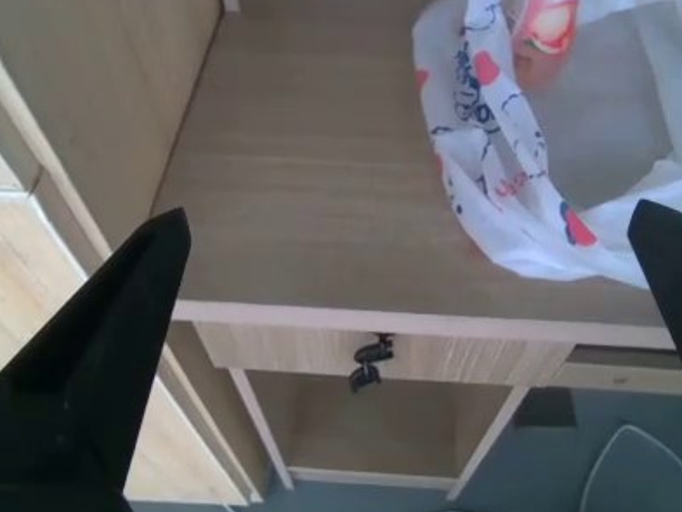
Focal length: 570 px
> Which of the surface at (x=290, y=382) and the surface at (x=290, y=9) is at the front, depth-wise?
The surface at (x=290, y=9).
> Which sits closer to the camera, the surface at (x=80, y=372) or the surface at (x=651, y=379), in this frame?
The surface at (x=80, y=372).
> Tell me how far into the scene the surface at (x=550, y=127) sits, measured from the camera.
45.0 centimeters.
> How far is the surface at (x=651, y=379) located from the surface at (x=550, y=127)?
22.2 centimeters.
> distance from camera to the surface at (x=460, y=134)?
38.6 centimeters.
